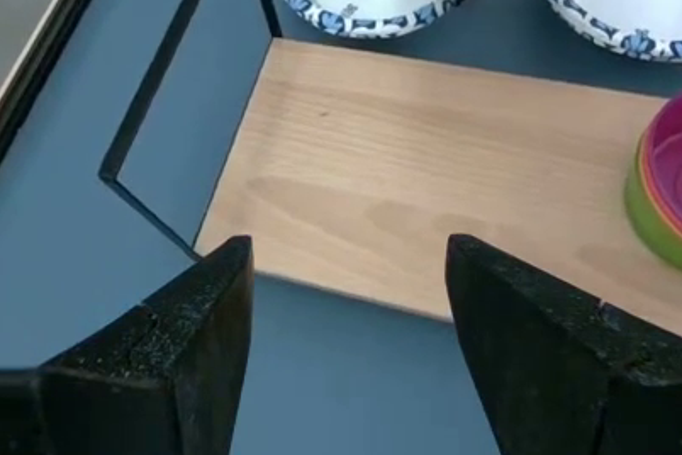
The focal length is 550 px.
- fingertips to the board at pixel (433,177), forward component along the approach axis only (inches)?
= 11.3
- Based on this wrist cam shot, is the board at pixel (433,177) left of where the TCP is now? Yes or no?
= no
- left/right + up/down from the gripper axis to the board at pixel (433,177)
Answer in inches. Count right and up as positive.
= [3.5, -3.7]
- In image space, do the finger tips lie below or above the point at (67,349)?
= above
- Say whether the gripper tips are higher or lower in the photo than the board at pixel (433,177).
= lower
